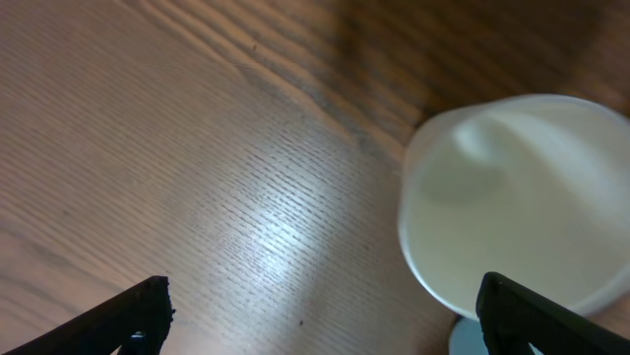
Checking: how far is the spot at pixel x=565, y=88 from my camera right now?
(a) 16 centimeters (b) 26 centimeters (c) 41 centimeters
(a)

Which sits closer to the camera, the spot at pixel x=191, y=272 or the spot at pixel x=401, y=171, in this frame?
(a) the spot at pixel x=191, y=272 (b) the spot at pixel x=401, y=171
(b)

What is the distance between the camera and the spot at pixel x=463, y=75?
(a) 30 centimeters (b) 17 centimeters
(b)

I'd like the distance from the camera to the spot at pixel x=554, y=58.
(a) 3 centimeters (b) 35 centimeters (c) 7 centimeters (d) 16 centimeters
(d)

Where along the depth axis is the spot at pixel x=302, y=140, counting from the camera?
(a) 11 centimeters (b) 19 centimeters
(b)

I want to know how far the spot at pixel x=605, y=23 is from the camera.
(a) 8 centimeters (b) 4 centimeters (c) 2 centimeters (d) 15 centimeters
(d)

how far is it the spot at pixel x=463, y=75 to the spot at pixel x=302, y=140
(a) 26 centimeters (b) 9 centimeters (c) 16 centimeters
(b)

